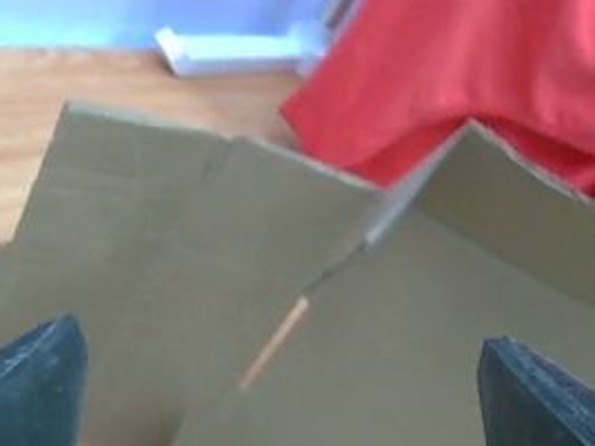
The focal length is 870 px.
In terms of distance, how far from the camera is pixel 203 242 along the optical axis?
334 mm

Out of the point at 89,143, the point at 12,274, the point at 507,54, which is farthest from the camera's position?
the point at 507,54

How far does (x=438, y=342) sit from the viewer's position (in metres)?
0.362

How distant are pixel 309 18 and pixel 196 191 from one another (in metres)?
0.573

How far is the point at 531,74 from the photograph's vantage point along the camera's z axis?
0.633 m

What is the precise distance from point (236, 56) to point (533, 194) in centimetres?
48.7

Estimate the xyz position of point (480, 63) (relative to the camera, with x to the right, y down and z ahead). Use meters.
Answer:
(0.133, -0.116, 0.633)

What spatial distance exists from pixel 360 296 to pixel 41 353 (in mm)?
233

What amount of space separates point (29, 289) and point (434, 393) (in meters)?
0.176

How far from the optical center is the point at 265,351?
375mm

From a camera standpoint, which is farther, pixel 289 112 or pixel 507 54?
pixel 289 112

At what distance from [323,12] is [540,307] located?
1.791ft

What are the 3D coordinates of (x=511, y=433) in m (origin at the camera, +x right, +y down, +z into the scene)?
(0.032, 0.032, 0.130)

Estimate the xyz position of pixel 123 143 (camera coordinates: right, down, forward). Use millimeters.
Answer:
(-59, -27, 295)

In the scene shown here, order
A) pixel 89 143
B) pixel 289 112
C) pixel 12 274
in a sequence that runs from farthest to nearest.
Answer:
1. pixel 289 112
2. pixel 12 274
3. pixel 89 143

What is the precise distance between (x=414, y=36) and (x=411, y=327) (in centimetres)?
30.9

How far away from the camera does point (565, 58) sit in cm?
61.9

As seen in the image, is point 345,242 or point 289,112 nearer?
point 345,242

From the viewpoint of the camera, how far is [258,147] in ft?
1.012

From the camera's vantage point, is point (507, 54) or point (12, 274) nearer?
point (12, 274)

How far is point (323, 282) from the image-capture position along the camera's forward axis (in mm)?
348

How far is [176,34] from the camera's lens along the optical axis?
717mm

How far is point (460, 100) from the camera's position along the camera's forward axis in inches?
25.54
